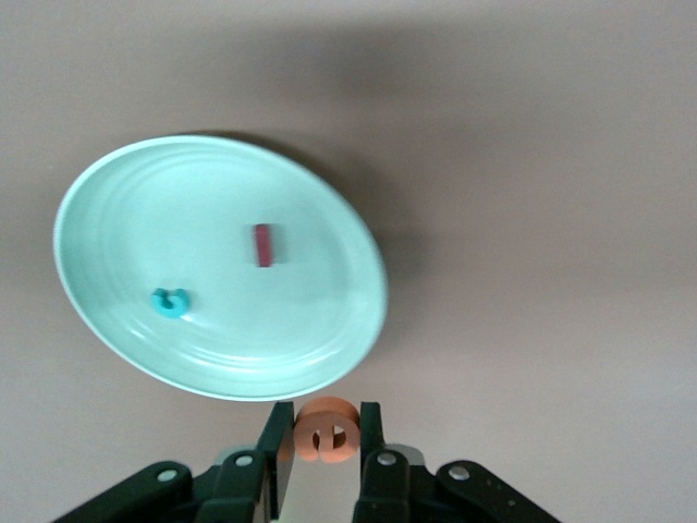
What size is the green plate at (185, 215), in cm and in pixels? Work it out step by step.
True size ≈ 19.4 cm
Edge pixels: (61, 203), (379, 331)
Size in the image = √((379 - 61)² + (331 - 203)²) = 343 px
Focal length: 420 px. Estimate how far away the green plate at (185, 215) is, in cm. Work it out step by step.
Distance from the camera = focal length · true size / size in the image = 420 · 19.4 / 343 = 23.8 cm
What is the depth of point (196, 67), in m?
0.210
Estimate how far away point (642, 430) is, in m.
0.355
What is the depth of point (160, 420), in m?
0.371
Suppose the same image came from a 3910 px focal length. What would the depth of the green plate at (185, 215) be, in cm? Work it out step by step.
Distance from the camera = focal length · true size / size in the image = 3910 · 19.4 / 343 = 221.1 cm
